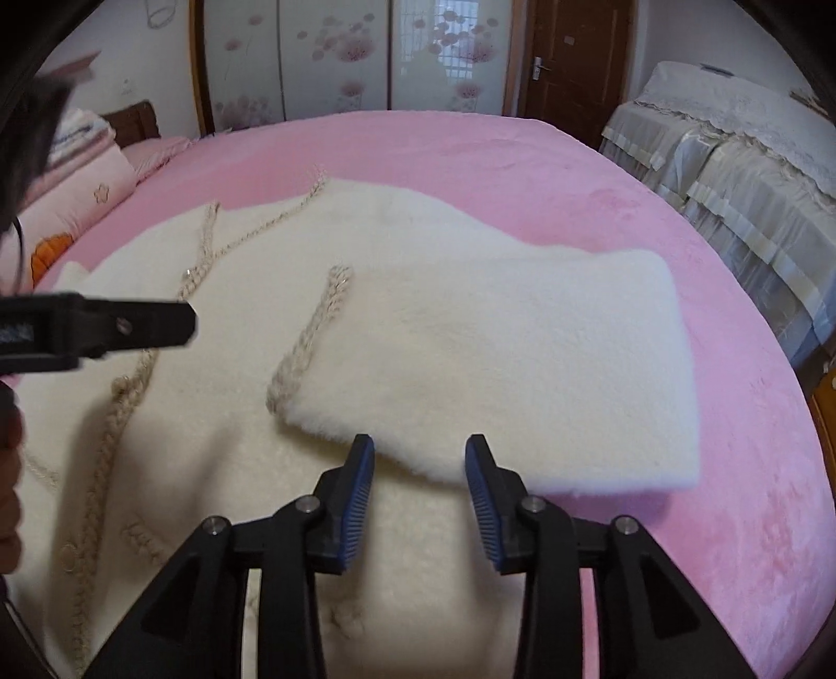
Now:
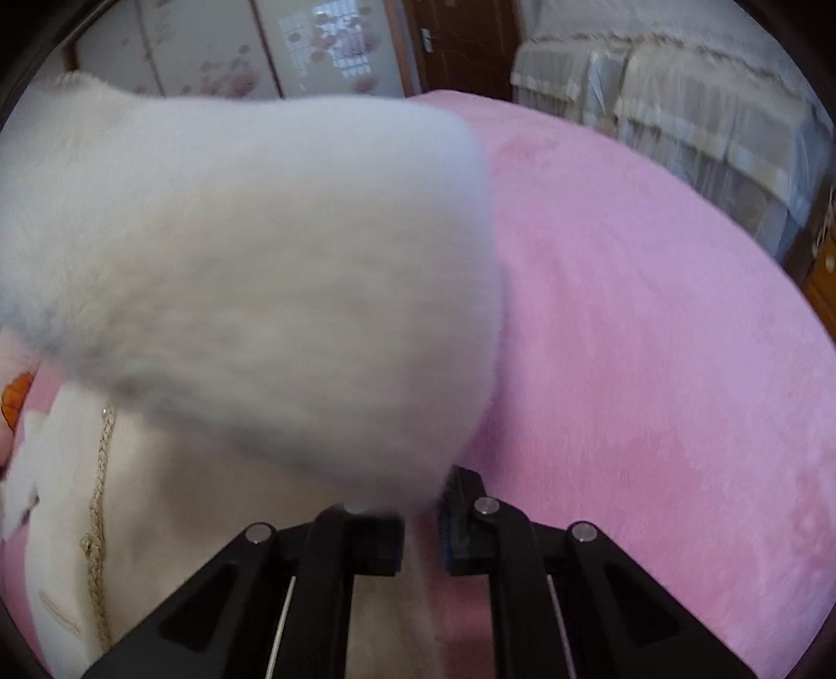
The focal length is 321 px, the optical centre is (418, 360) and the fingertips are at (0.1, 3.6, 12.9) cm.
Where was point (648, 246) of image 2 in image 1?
[689, 304]
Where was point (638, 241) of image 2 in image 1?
[683, 298]
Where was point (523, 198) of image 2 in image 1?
[606, 239]
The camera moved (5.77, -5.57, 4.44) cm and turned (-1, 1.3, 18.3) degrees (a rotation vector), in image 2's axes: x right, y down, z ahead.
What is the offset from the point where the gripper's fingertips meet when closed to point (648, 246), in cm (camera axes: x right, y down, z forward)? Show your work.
Same point in image 1: (689, 304)
Lens distortion: too large to triangulate
Depth by eye ≈ 20.1 cm
Right of the camera ≈ 18.9 cm
Down from the camera ≈ -9.4 cm
Offset = (right, down, depth) − fingertips = (18.9, -9.4, 20.1) − (0.1, 3.6, 12.9) = (18.8, -13.0, 7.2) cm
Is that point where the fingertips would close? no
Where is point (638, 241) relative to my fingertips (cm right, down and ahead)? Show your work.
Same point in image 1: (683, 298)
Lens distortion: too large to triangulate
Depth by eye ≈ 20.6 cm
Right of the camera ≈ 18.3 cm
Down from the camera ≈ -9.9 cm
Offset = (right, down, depth) − fingertips = (18.3, -9.9, 20.6) − (0.1, 3.6, 12.9) = (18.2, -13.5, 7.7) cm
Is that point where the fingertips would close? no
